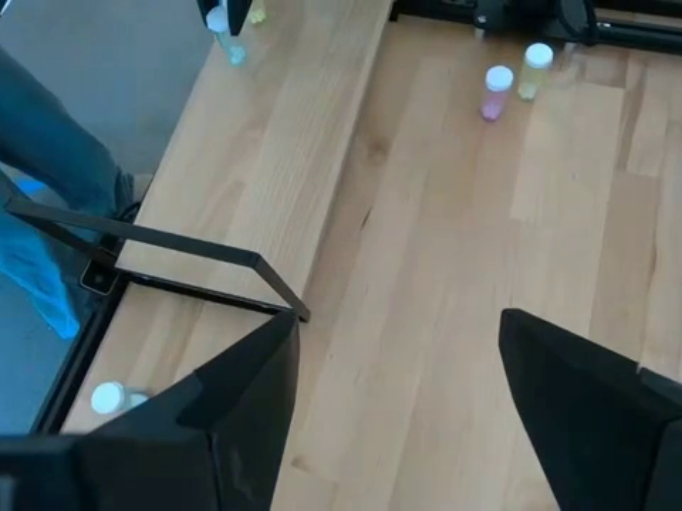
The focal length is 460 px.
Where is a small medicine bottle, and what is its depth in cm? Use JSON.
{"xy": [539, 54], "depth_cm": 47.5}
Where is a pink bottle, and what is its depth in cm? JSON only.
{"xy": [500, 77], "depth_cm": 47.1}
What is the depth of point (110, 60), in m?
1.794
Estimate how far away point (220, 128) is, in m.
0.506
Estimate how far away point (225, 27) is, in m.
0.465
